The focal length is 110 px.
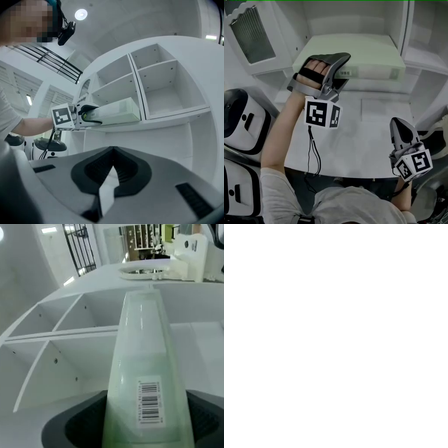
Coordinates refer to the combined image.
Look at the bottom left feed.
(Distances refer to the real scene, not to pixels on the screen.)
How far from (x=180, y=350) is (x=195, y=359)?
8.2 cm

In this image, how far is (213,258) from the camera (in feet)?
1.975

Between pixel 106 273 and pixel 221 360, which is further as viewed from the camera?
pixel 106 273

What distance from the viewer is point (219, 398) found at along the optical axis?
2.06 inches

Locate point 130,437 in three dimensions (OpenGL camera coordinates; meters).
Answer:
(0.009, -0.074, -0.065)

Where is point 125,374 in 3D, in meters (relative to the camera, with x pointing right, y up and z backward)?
(0.011, -0.036, -0.101)

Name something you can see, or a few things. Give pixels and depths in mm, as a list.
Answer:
- box (147, 368): 97 mm
- shelf boards (54, 340): 332 mm

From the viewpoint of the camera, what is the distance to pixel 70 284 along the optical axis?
1.585 meters

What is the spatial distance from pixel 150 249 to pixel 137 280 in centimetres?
651.7

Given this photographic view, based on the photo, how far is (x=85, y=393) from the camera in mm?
435

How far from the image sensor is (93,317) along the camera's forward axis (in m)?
0.616

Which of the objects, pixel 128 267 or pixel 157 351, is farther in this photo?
pixel 128 267

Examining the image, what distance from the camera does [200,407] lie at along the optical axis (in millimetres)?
55

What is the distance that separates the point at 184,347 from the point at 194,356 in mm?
68

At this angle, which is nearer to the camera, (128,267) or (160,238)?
(128,267)

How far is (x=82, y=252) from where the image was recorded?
3.903 metres

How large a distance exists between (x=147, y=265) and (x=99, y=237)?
2.973 metres

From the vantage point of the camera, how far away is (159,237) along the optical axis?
476.0cm
